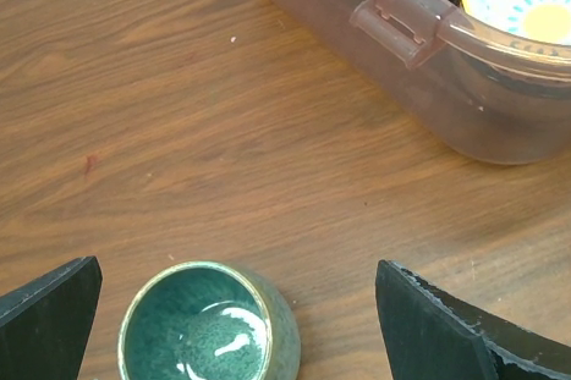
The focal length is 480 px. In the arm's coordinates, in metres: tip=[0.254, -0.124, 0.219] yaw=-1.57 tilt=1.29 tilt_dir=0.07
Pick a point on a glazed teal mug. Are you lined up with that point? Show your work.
Glazed teal mug: at (209, 341)
Going straight down, the gripper lands at: (305, 344)
Offset right in the image ~ -0.071 m
Offset up in the image ~ 0.007 m
Image right, in the arm's axes = (cos(yaw), sin(yaw)) = (cos(-1.57), sin(-1.57)) = (0.001, -1.000)
Image up, in the arm's axes = (-sin(yaw), cos(yaw)) = (1.000, 0.001)
Move = offset right * image right + offset up * image up = -0.071 * (0.001, -1.000) + 0.007 * (1.000, 0.001) = (0.007, 0.071) m
New position = tip + move = (0.254, -0.124) + (0.007, 0.071) = (0.261, -0.053) m
Distance to move = sqrt(0.007**2 + 0.071**2) = 0.071 m
Lined up (within 0.02 m)? 0.071 >= 0.02, so no
